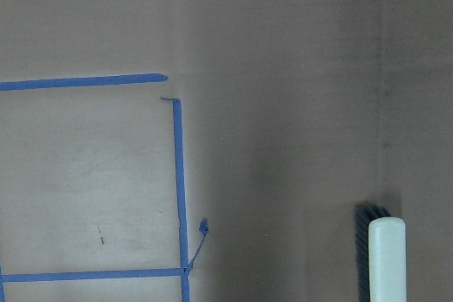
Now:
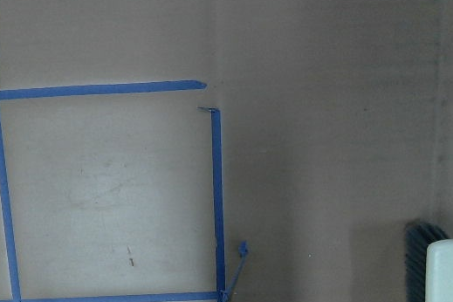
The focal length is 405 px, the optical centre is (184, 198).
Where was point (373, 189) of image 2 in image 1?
[323, 173]
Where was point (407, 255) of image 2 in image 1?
[356, 234]
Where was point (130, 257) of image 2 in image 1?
[100, 236]
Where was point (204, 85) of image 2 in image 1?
[166, 77]
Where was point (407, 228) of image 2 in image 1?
[355, 209]
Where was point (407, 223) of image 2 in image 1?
[356, 205]
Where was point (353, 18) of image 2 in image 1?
[301, 16]
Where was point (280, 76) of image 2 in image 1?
[235, 69]
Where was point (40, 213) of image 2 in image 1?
[18, 195]
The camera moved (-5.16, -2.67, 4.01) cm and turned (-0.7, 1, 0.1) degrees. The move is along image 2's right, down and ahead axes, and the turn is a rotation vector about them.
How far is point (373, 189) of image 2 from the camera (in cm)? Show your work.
Same point in image 1: (323, 173)
Lens distortion: small
With the camera's turn undone = (323, 173) rotated by (0.7, -1, -0.1) degrees = (315, 168)
Disparity in x = 315 - 373 = -58 px
Pixels from centre = 315 - 184 = 131 px
Depth = (focal length * move right - pixels from centre * move ahead) / disparity = (405 * (-5.16) - 131 * 4.01) / (-58) = (-2089.8 - 525.31) / (-58) = -2615.11 / (-58) = 45.1 cm
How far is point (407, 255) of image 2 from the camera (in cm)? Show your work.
Same point in image 1: (356, 234)
Lens distortion: small
With the camera's turn undone = (356, 234) rotated by (0.7, -1, -0.1) degrees = (348, 228)
Disparity in x = 348 - 407 = -59 px
Pixels from centre = 348 - 184 = 164 px
Depth = (focal length * move right - pixels from centre * move ahead) / disparity = (405 * (-5.16) - 164 * 4.01) / (-59) = (-2089.8 - 657.64) / (-59) = -2747.44 / (-59) = 46.6 cm
